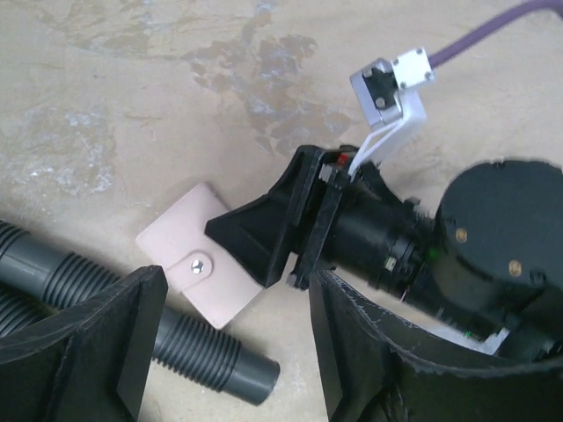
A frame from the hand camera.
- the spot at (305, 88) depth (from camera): 0.378 m
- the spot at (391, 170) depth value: 0.392 m
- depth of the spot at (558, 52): 0.449 m
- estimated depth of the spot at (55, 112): 0.324 m
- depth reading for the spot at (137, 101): 0.340 m
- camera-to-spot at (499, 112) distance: 0.426 m
